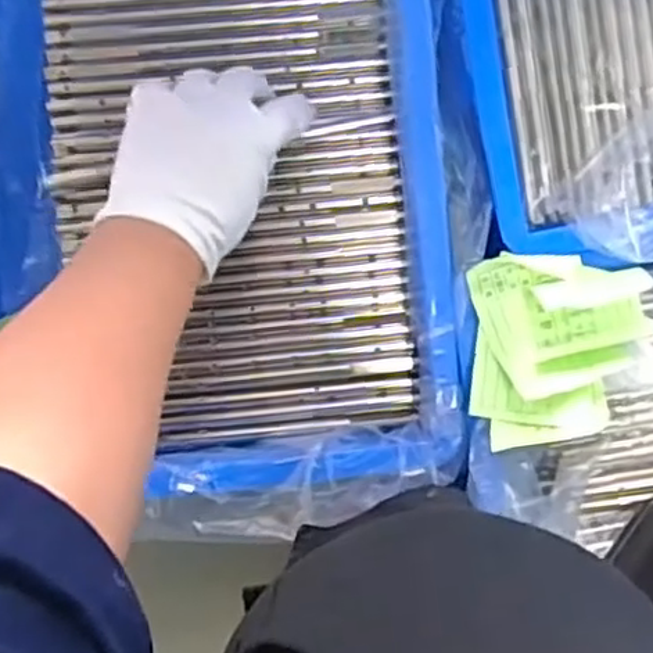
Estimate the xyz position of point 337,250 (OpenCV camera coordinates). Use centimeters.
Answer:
(0.7, -4.6, 53.1)

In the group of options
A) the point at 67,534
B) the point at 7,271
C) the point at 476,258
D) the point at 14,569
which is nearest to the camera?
the point at 14,569

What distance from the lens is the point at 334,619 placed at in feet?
0.78

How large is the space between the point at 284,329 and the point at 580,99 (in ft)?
0.73

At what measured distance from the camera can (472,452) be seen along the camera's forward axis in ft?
1.59

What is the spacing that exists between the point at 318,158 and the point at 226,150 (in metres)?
0.09

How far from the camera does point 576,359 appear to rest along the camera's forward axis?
1.577 ft

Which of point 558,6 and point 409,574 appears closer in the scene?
point 409,574

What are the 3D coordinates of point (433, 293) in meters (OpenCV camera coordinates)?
(0.062, -0.019, 0.503)

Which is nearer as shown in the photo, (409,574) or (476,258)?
(409,574)

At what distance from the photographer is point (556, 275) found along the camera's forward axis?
49.0 cm

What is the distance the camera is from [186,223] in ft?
1.42

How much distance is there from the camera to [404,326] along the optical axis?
20.98 inches

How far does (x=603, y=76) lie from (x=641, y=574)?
0.965 feet

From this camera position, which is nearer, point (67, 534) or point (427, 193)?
point (67, 534)

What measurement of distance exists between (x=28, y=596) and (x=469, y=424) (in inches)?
12.31

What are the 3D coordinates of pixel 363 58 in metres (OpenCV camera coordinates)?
(0.023, -0.163, 0.537)

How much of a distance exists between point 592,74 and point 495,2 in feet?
0.23

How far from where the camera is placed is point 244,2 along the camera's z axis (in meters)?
0.54

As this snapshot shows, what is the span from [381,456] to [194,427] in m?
0.12

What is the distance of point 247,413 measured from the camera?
0.53m

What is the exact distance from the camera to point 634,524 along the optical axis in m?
0.50

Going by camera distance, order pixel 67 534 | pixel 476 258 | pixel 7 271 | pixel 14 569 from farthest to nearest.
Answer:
pixel 7 271 > pixel 476 258 > pixel 67 534 > pixel 14 569
